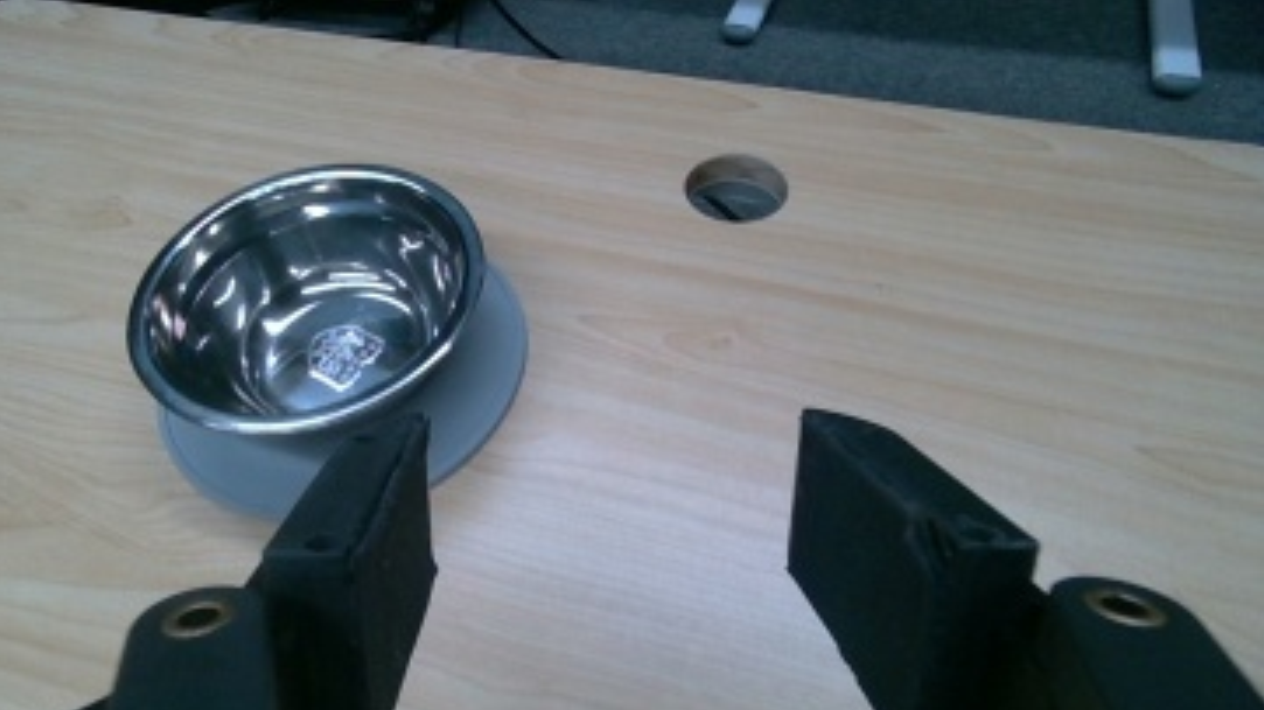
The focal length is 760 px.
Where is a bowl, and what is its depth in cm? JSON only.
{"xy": [309, 292], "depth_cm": 34.1}
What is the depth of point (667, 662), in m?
0.25
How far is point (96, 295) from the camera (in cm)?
37.1
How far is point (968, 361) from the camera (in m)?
0.31
